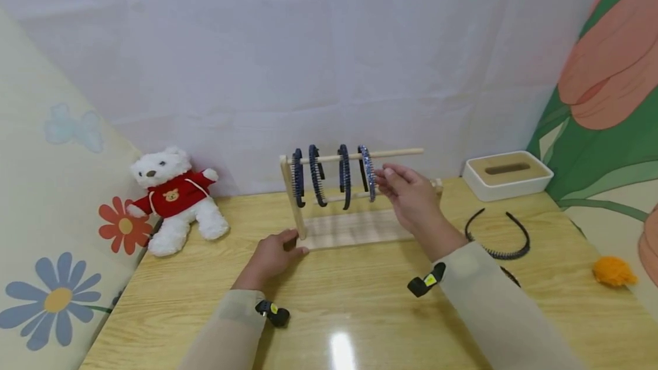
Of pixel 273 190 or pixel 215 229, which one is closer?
pixel 215 229

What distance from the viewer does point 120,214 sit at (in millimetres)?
671

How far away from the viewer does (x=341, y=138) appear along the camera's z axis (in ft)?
2.233

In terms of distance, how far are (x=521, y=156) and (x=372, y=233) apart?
0.454 metres

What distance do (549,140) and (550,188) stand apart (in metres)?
0.131

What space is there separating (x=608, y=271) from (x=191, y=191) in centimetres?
89.0

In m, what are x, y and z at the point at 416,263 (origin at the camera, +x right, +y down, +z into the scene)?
(0.189, 0.187, 0.600)

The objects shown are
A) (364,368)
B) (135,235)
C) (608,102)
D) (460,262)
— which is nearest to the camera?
(460,262)

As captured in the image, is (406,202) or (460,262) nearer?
(460,262)

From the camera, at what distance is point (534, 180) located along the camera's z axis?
672 millimetres

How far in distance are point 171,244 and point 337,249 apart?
0.375m

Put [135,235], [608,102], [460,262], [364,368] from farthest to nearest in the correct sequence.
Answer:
[135,235] > [608,102] > [364,368] > [460,262]

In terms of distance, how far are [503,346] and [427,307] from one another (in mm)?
172

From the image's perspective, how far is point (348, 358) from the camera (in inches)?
18.56

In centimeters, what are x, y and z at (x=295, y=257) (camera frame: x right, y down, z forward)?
(-7.1, 16.9, 60.9)

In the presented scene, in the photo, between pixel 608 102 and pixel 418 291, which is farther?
pixel 608 102

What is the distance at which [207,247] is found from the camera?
685 mm

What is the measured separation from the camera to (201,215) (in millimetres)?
711

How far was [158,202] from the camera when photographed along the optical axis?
2.347 feet

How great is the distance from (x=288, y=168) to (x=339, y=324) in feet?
1.078

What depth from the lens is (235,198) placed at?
2.704 ft

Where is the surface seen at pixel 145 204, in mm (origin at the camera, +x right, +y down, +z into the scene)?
(-436, 53, 711)

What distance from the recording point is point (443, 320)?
1.646 ft
